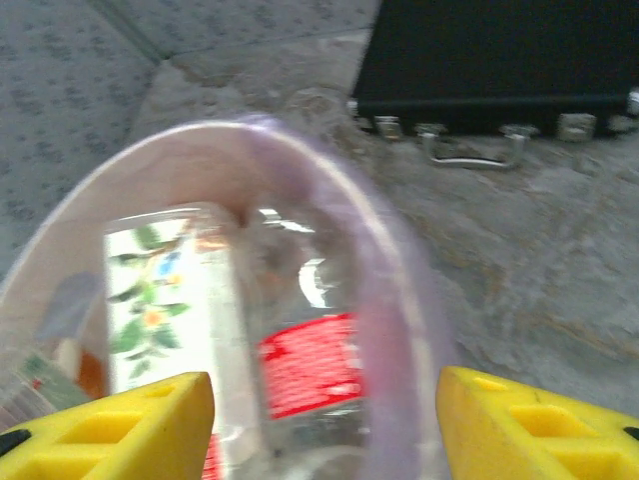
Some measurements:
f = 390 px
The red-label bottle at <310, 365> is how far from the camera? 14.6 cm.
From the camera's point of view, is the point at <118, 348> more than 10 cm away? Yes.
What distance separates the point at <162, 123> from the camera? 74.5 cm.
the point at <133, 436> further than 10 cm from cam No.
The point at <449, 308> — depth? 40.7 cm.
